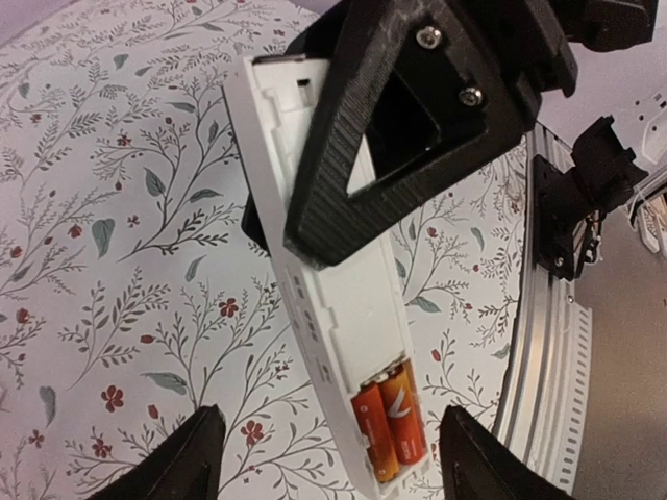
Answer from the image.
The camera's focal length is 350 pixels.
How far is the surface at (137, 239) from me, looking through this camera (meters)? Digits only. -> 0.242
How far is the surface at (544, 141) from me, looking through this camera (meters)? Digits only. -> 0.506
How far is the surface at (520, 436) from me, looking through this camera (meters)? Digits only. -> 0.258
How far is the surface at (70, 79) from me, looking through this camera (meters)? Digits only. -> 0.287
How far is the surface at (110, 145) from me, looking through this camera (meters)? Digits only. -> 0.269
How far is the surface at (240, 256) from me, looking through this camera (meters)? Digits only. -> 0.262
